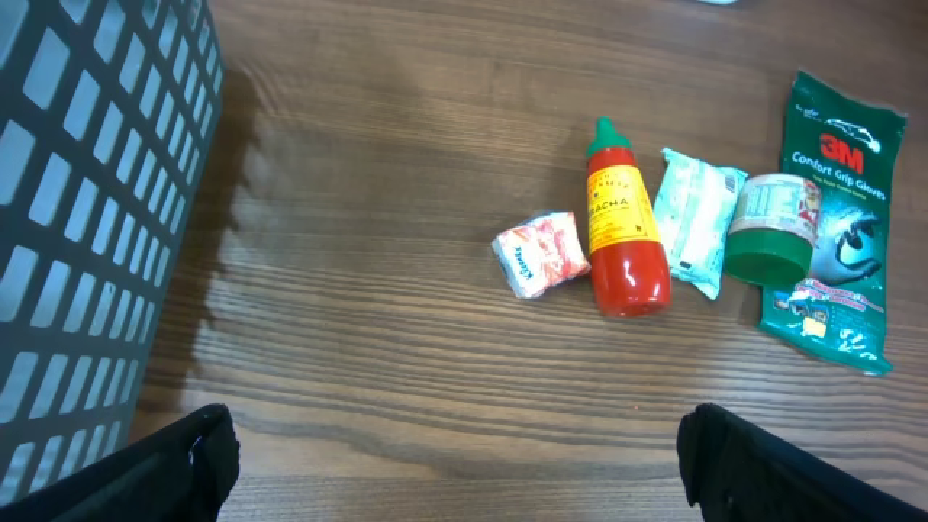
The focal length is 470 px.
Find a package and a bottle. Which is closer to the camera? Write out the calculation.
Package: pixel (701, 187), depth ~ 42.8 cm
Bottle: pixel (627, 248), depth ~ 37.0 cm
Depths: 37.0 < 42.8
Closer: bottle
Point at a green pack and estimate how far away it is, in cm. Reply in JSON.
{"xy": [843, 137], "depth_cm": 49.1}
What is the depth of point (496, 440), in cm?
36.9
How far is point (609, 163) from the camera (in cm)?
40.3
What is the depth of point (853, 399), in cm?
43.7
